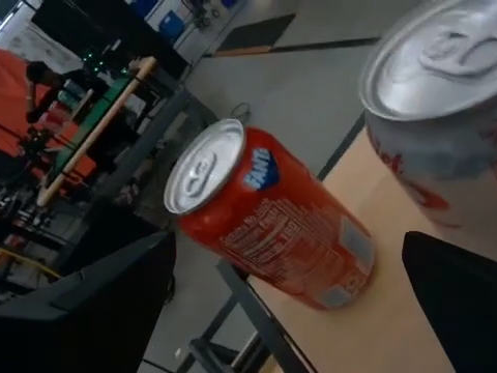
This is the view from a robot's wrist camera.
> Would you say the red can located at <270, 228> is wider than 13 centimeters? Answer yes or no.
No
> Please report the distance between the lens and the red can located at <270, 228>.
15.0 centimeters
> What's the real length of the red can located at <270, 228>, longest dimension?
12.5 centimeters
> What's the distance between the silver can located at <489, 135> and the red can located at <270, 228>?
8.9 centimeters
